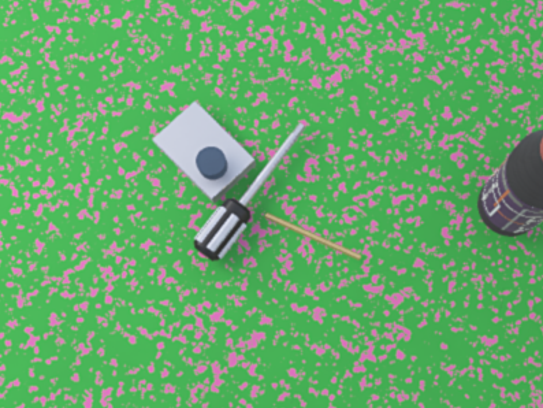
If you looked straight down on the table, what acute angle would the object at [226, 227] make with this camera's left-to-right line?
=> Roughly 53°.
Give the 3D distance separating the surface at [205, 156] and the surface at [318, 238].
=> Roughly 10cm.
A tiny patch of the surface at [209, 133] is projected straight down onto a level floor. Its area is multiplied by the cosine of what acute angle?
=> Roughly 0°.
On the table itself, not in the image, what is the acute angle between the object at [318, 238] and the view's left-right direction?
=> Roughly 25°.
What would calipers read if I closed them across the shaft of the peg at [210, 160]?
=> Roughly 2cm.
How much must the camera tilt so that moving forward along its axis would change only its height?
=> Roughly 14°.
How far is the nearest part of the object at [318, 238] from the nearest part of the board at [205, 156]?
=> Roughly 3cm.
